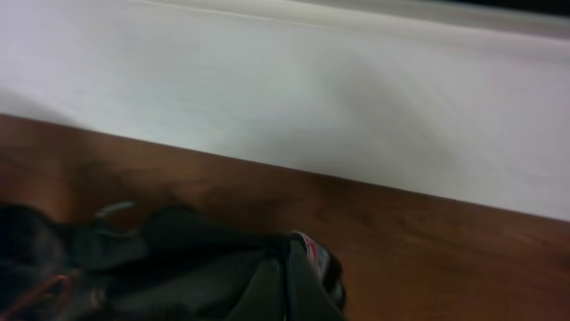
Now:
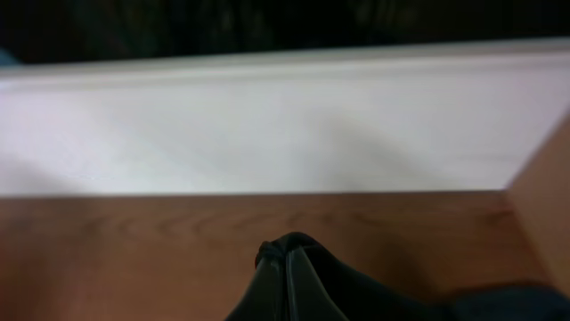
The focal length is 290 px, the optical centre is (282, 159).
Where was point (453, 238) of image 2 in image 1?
[511, 273]
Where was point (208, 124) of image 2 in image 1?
[242, 77]
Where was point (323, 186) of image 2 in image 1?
[364, 177]
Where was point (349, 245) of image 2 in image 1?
[384, 256]
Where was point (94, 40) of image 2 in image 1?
out of view
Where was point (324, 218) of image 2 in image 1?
[359, 216]
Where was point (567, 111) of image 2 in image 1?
out of view
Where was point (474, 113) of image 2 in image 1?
out of view
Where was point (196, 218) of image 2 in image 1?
[205, 185]
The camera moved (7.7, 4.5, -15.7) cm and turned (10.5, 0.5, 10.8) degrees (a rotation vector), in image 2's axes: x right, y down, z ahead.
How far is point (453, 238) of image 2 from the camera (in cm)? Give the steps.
In image 1: (511, 273)
Lens distortion: small
Without the rotation = (511, 273) rotated by (-10.5, -0.5, -10.8) degrees = (549, 288)
Disparity in x = 549 − 453 = 96 px
Pixels from centre = 549 − 282 = 267 px
Depth = (focal length × move right − pixels from centre × move ahead) / disparity = (290 × 7.7 − 267 × (-15.7)) / 96 = (2233 − (-4191.9)) / 96 = 6424.9 / 96 = 66.9 cm
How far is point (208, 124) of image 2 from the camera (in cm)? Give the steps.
In image 1: (242, 77)
Lens distortion: small
Without the rotation = (242, 77) rotated by (-10.5, -0.5, -10.8) degrees = (231, 141)
Disparity in x = 231 − 208 = 23 px
Pixels from centre = 231 − 282 = -51 px
Depth = (focal length × move right − pixels from centre × move ahead) / disparity = (290 × 7.7 − (-51) × (-15.7)) / 23 = (2233 − 800.7) / 23 = 1432.3 / 23 = 62.3 cm
